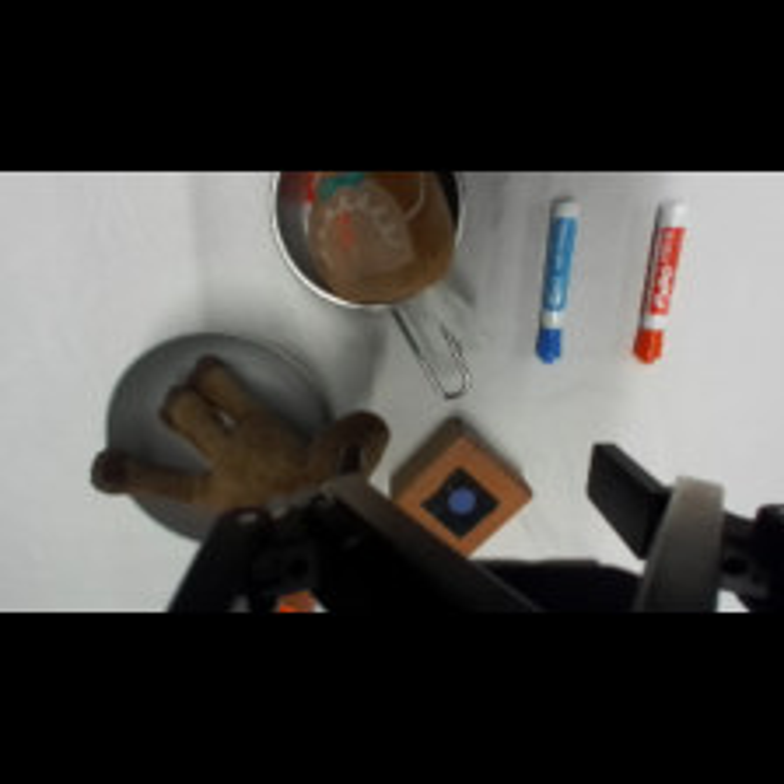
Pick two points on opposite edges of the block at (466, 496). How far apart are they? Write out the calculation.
Actual size ≈ 9.4 cm
Endpoints: (420, 450), (497, 527)
Apparent size = √((497 − 420)² + (527 − 450)²) = 109 px
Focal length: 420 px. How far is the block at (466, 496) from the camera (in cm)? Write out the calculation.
Depth = focal length × actual size / apparent size = 420 × 9.4 / 109 = 36.2 cm
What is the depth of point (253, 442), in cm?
29.5
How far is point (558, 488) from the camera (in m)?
0.40
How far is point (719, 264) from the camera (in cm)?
34.7
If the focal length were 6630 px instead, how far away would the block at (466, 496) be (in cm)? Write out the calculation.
Depth = focal length × actual size / apparent size = 6630 × 9.4 / 109 = 571.8 cm
